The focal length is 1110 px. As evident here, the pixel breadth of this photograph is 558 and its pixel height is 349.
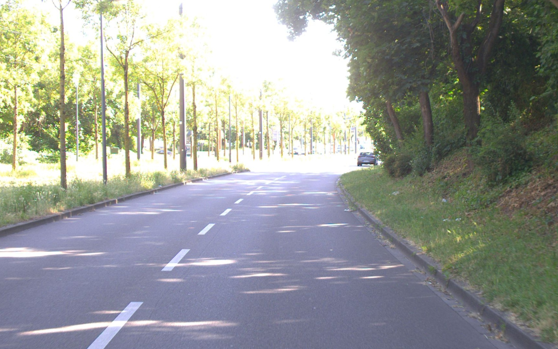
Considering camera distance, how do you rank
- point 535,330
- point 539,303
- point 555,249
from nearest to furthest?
point 535,330
point 539,303
point 555,249

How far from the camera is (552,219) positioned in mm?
15141

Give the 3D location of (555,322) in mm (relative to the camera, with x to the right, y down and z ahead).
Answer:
(2127, 1127, 8593)

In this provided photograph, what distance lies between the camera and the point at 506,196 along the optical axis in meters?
19.2

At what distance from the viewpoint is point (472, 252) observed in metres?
13.9

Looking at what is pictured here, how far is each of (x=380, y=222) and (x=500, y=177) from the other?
3.45 m

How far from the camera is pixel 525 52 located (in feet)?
87.1

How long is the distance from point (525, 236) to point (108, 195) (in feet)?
56.4

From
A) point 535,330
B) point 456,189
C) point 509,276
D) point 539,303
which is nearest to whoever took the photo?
point 535,330

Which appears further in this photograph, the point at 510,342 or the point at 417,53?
the point at 417,53

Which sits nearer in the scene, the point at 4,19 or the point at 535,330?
the point at 535,330

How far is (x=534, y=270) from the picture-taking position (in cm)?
1135

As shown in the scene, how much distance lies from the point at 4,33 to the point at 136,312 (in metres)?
41.6

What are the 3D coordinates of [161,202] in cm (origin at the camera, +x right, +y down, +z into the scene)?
(-337, 80, 3187)

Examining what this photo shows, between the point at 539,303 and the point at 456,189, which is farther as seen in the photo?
the point at 456,189

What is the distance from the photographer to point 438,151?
35.0 metres

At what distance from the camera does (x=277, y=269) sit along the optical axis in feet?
47.7

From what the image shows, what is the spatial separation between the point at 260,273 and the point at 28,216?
8.69 meters

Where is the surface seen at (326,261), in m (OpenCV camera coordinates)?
(0.66, 1.20, 15.47)

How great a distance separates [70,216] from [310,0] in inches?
537

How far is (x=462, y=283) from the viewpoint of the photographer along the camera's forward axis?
39.6ft

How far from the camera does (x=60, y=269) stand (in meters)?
14.1

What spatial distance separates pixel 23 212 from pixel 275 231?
4.90m
